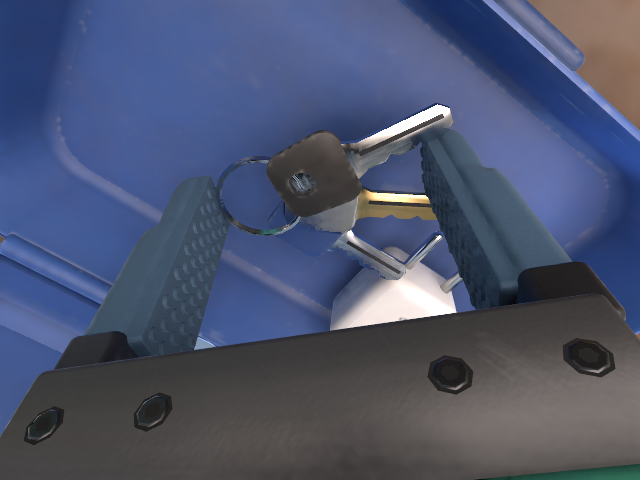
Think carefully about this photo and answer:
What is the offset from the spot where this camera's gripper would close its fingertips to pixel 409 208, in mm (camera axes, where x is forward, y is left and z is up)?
(1, -27, -8)

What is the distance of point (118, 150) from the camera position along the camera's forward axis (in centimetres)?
15.6

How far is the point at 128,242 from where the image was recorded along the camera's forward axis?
157 mm

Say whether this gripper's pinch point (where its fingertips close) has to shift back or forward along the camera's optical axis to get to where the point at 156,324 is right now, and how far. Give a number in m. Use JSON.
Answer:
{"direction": "back", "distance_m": 0.044}

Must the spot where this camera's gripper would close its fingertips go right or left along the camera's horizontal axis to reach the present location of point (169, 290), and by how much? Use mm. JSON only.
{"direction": "left", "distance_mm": 31}

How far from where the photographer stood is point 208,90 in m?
0.139

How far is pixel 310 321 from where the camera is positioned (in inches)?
7.26

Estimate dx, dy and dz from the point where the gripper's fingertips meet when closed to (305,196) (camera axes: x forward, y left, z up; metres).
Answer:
(-0.005, 0.004, -0.005)

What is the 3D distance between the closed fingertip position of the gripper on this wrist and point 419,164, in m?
0.046

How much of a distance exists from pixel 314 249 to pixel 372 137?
43mm

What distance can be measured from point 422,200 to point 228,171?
57 mm

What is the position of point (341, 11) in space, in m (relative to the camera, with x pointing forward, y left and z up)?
(0.122, -0.006, 0.069)

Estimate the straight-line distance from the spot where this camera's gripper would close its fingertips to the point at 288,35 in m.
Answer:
0.048

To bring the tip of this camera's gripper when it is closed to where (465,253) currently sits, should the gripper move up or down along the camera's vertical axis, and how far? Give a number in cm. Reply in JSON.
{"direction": "down", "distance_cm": 2.0}

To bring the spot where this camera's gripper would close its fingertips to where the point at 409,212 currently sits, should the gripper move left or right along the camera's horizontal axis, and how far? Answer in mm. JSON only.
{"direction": "right", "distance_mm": 27}

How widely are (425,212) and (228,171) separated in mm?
59

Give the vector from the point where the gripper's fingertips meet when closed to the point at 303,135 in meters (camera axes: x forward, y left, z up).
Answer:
(0.025, 0.006, 0.020)

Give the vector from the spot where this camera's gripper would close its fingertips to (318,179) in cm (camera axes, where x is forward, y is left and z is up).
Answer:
(-0.8, 0.0, -0.1)

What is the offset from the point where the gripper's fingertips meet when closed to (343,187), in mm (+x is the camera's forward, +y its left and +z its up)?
(-6, -7, -3)

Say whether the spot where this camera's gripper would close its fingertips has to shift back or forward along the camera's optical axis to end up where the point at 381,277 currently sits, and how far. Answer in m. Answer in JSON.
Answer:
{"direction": "forward", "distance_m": 0.030}
